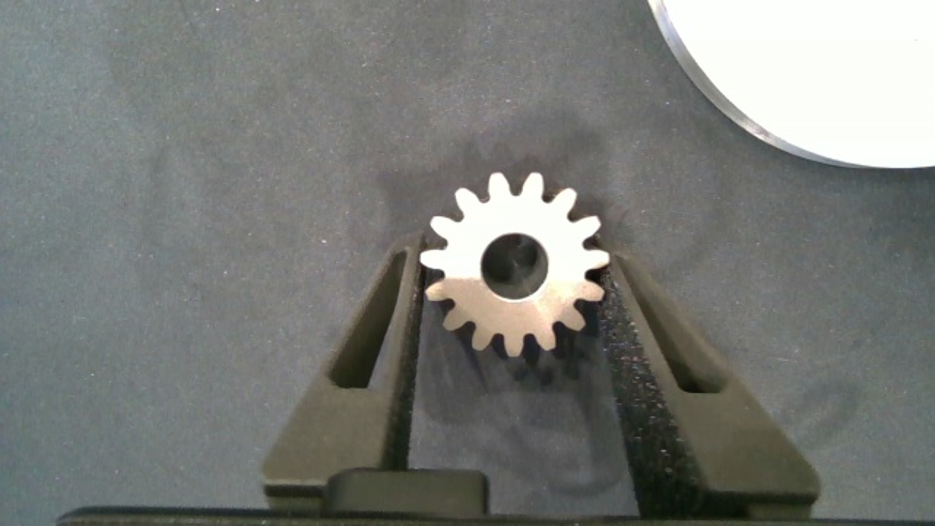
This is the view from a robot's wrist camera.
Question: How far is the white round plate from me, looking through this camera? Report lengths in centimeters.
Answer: 11.7 centimetres.

